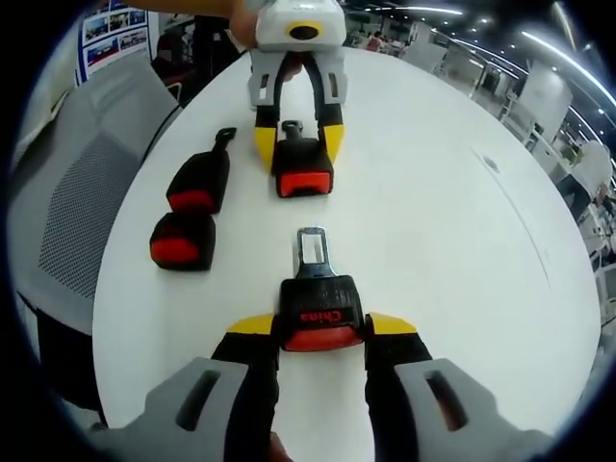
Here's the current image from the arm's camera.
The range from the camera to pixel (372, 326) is 10 cm.
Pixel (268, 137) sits 18 cm from the camera.
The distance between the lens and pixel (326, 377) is 11 cm.
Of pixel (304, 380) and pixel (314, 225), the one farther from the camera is pixel (314, 225).
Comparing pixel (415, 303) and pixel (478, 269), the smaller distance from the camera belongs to pixel (415, 303).
